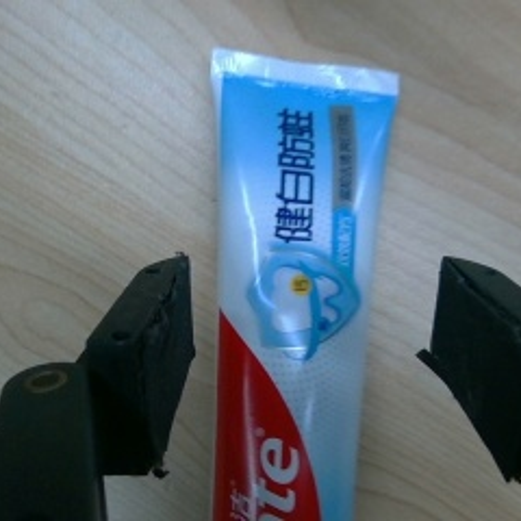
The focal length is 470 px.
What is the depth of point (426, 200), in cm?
15.4
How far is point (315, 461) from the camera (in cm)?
12.3
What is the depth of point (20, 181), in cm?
14.5
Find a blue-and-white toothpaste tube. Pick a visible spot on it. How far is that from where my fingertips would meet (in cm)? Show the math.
Where the fingertips would meet: at (309, 287), depth ≈ 11.2 cm
Blue-and-white toothpaste tube: at (302, 113), depth ≈ 14.1 cm
Forward = object depth − fingertip depth = 14.1 − 11.2 = 2.9 cm
Right of the fingertips ≈ 0.0 cm
Down from the fingertips ≈ -5.0 cm
Distance = √(forward² + right² + down²) = √(2.9² + 0.0² + (-5.0)²) = 5.8 cm
